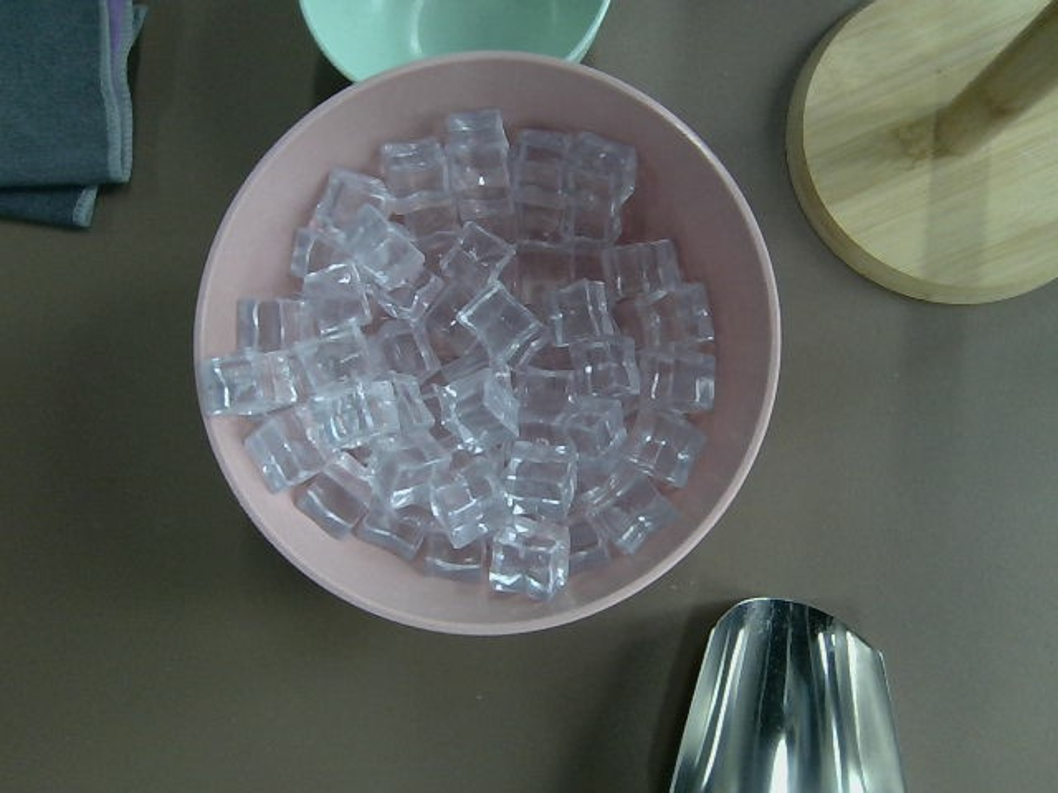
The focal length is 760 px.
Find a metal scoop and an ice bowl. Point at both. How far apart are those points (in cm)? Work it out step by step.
Metal scoop: at (791, 714), depth ≈ 31.8 cm
Ice bowl: at (685, 199), depth ≈ 28.5 cm
Offset in the image plane ≈ 21.2 cm
Depth offset = 31.8 - 28.5 = 3.3 cm
Total distance = √(offset in the image plane² + depth offset²) = √(21.2² + 3.3²) = 21.5 cm
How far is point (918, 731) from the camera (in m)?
0.334
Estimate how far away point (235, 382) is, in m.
0.269
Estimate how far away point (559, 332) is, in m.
0.318
